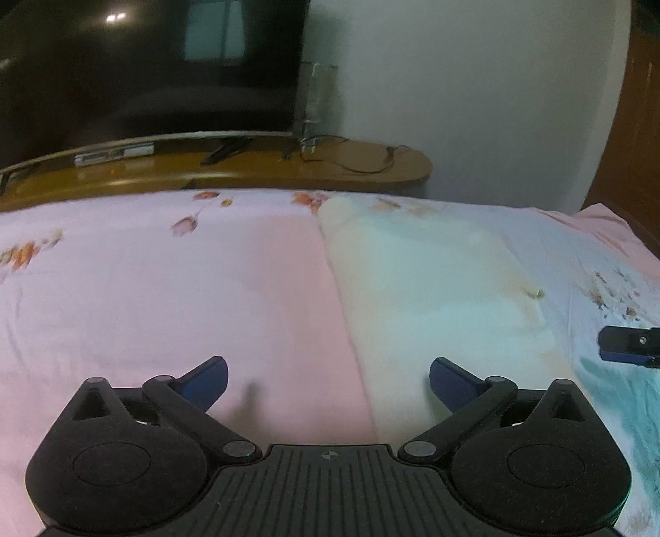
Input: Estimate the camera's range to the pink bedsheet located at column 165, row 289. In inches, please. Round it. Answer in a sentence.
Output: The range from the camera to the pink bedsheet located at column 165, row 289 is 10 inches.
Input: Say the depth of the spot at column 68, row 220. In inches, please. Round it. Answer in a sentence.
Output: Along the camera's viewing axis, the spot at column 68, row 220 is 12 inches out.
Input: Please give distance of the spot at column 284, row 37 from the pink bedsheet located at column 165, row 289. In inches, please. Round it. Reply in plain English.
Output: Straight-line distance, the spot at column 284, row 37 to the pink bedsheet located at column 165, row 289: 29 inches.
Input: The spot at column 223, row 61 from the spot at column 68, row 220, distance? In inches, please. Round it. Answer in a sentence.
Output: Measured point to point, the spot at column 223, row 61 and the spot at column 68, row 220 are 23 inches apart.
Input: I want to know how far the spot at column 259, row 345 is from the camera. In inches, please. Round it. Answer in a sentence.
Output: The depth at the spot at column 259, row 345 is 9 inches.
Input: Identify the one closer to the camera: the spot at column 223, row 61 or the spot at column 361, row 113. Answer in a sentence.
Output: Of the spot at column 223, row 61 and the spot at column 361, row 113, nearest the camera position is the spot at column 223, row 61.
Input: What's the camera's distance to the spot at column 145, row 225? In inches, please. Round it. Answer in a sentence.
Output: The spot at column 145, row 225 is at a depth of 12 inches.
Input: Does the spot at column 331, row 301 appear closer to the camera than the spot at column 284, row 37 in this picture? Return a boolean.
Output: True
